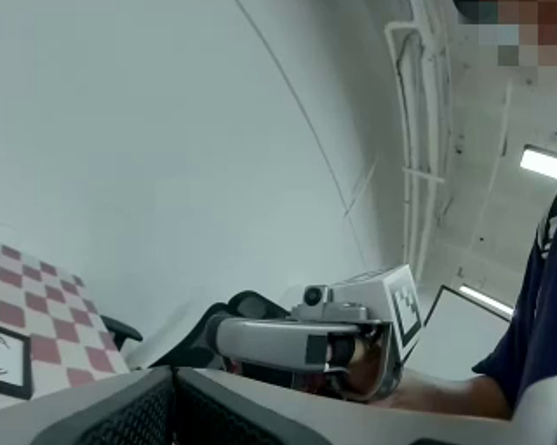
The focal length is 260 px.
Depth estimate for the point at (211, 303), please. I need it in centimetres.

Estimated at 136.2 centimetres.

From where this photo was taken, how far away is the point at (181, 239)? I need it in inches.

Depth: 42.9 inches.

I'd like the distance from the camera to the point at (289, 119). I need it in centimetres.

The depth is 146.0 centimetres.

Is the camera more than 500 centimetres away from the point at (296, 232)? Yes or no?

No.

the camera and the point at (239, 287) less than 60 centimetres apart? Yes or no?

No.

